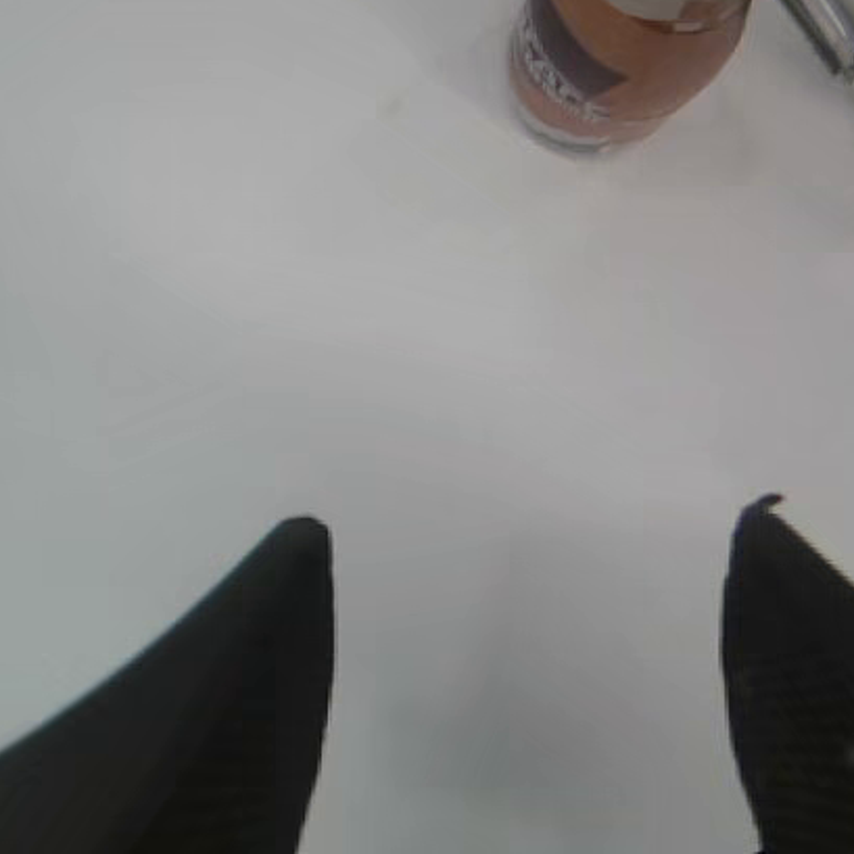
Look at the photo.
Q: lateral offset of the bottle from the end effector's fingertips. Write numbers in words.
Right: one inch.

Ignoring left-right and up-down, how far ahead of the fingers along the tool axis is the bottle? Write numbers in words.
Six inches.

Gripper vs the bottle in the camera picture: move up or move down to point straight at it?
Up.

